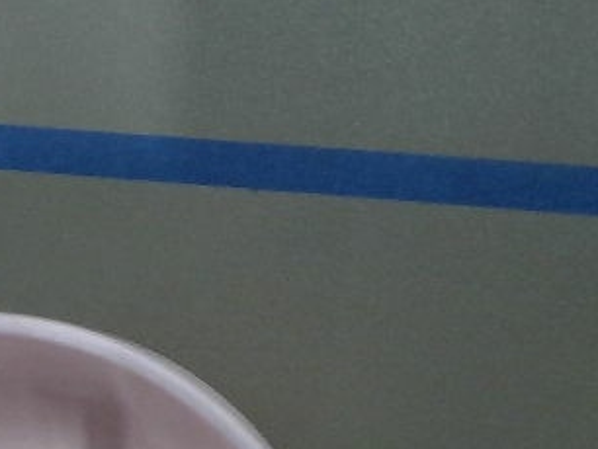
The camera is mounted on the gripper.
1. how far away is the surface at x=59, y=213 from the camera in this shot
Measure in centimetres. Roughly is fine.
around 19 centimetres
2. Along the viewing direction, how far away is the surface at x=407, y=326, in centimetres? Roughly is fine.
around 19 centimetres
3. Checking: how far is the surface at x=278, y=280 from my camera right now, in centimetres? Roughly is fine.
around 19 centimetres
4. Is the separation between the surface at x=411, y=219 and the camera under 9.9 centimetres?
no
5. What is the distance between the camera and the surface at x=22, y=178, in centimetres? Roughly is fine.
around 19 centimetres
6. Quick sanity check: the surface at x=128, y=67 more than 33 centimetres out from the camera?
no
